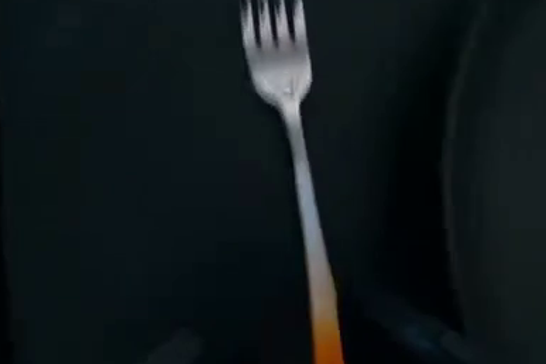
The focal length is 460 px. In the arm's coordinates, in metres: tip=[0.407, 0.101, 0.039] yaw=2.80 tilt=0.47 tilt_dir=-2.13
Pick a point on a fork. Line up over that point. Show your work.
Fork: pixel (306, 215)
Going straight down, the gripper lands at: (282, 287)
Error right in the picture: about 0.009 m
Error up in the picture: about 0.023 m
Picture right, in the arm's axes = (cos(yaw), sin(yaw)) = (cos(2.80), sin(2.80)) = (-0.942, 0.335)
Picture up, in the arm's axes = (-sin(yaw), cos(yaw)) = (-0.335, -0.942)
Move = error right * picture right + error up * picture up = 0.009 * (-0.942, 0.335) + 0.023 * (-0.335, -0.942) = (-0.016, -0.019) m
Target = tip + move = (0.407, 0.101) + (-0.016, -0.019) = (0.391, 0.082) m
Distance to move = sqrt((-0.016)^2 + (-0.019)^2) = 0.025 m
Already lined up (within 0.02 m)? 0.025 >= 0.02, so no
